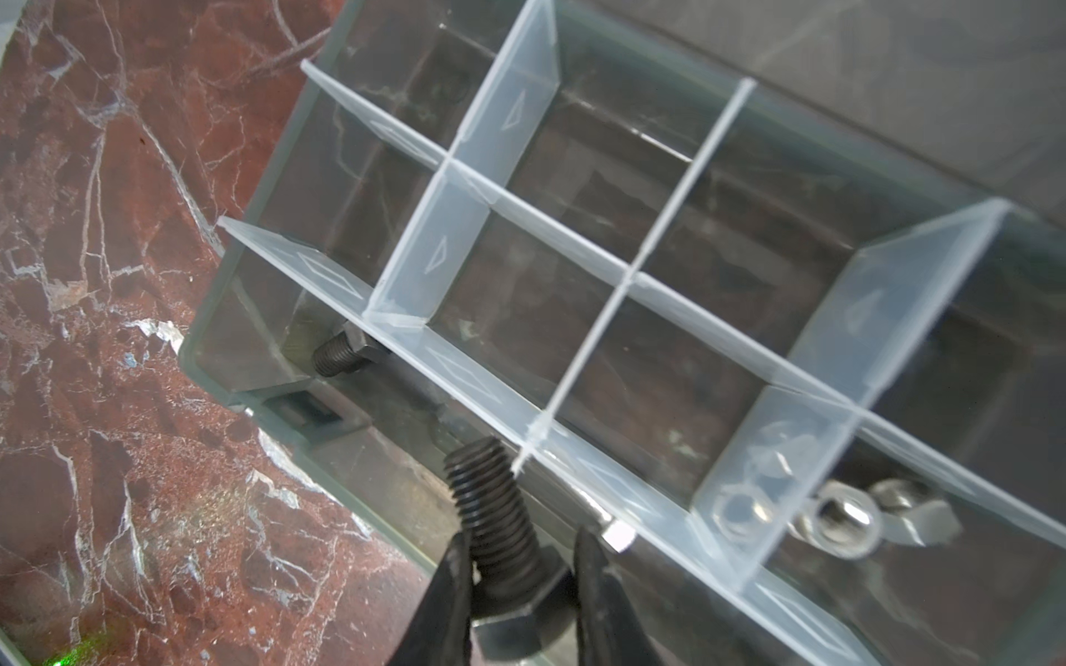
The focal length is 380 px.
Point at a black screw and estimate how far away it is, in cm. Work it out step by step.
Location: (505, 551)
Endpoints: (467, 532), (526, 510)
Size in pixels = sqrt((526 - 467)^2 + (532 - 510)^2) = 63 px
Real size: about 1.4 cm
Depth = focal length * real size / size in pixels = 380 * 1.4 / 63 = 8.4 cm
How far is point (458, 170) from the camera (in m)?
0.136
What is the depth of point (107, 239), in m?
0.236
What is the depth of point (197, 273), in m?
0.223
